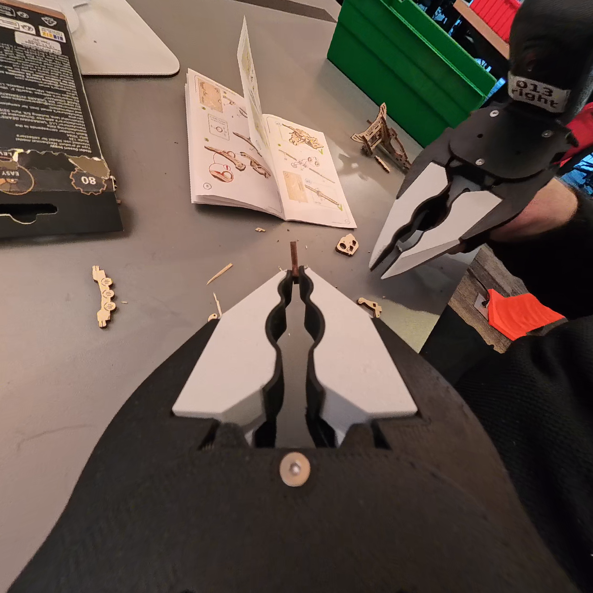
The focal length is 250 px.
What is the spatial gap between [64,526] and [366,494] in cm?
5.5

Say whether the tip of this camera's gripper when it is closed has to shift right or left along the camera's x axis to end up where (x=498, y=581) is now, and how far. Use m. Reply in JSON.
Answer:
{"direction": "right", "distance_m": 0.030}

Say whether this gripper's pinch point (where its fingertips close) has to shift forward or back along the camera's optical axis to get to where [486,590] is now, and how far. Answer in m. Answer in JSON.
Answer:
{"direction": "back", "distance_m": 0.115}

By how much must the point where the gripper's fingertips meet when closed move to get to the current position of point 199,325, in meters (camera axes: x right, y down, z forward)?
(-0.067, 0.036, 0.021)

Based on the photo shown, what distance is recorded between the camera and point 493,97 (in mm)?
1687

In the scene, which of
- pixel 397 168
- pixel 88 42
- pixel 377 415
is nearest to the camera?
pixel 377 415

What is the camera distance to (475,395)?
211 millimetres

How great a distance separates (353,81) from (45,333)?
0.59 m

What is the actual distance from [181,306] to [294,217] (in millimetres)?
140

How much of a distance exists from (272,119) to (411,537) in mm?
375

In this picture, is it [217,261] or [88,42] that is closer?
[217,261]

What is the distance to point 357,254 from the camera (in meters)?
0.27

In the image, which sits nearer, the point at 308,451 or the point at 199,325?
the point at 308,451

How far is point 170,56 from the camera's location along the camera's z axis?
278 millimetres

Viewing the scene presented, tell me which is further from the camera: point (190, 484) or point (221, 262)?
point (221, 262)

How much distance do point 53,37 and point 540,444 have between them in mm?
447

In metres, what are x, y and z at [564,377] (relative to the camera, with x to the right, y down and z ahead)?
(0.192, 0.058, 0.178)

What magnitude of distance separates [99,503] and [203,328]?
0.05m

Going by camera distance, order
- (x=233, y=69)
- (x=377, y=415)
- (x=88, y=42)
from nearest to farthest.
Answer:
1. (x=377, y=415)
2. (x=88, y=42)
3. (x=233, y=69)

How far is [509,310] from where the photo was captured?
152.4cm

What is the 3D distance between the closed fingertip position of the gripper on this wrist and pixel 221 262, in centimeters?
7.8

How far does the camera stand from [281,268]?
222mm

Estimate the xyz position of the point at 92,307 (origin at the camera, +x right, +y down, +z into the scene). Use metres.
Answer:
(-0.125, 0.007, 0.152)

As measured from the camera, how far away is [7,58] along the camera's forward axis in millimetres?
167

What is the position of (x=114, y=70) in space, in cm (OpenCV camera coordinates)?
(-17.2, -21.5, 23.6)

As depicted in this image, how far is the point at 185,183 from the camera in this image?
219mm

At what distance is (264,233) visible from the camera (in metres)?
0.23
